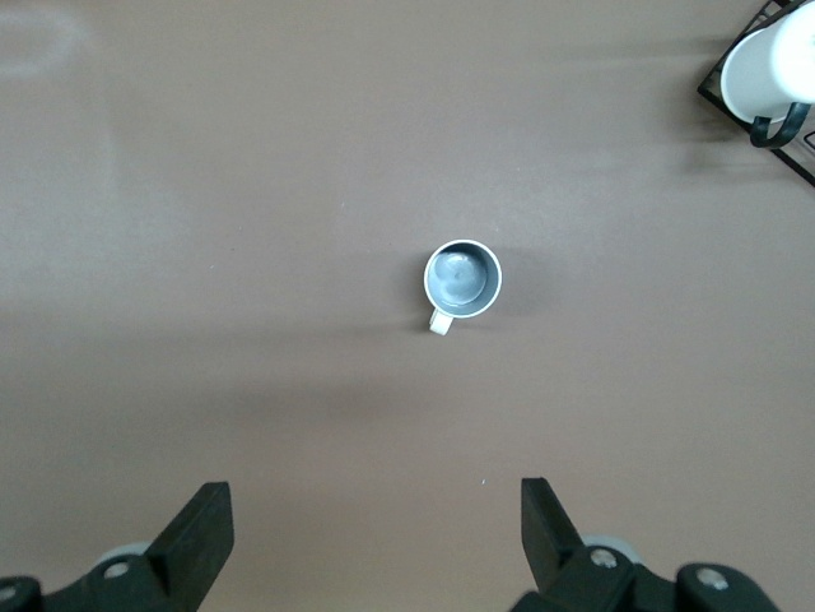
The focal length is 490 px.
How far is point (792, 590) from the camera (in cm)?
63.6
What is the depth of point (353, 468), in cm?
64.9
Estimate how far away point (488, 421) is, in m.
0.634
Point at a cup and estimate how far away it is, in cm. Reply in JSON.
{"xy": [462, 273], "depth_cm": 61.3}
